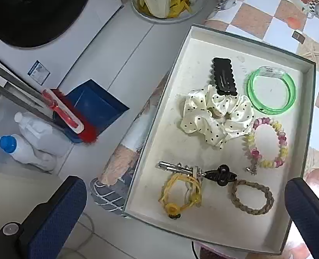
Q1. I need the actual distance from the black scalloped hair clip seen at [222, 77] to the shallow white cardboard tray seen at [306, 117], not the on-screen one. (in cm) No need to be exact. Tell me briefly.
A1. Roughly 14 cm in a straight line.

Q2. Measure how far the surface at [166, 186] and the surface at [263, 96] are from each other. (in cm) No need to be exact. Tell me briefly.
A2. That's roughly 19 cm.

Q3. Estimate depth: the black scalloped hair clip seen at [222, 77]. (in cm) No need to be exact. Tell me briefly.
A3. The black scalloped hair clip seen at [222, 77] sits about 33 cm away.

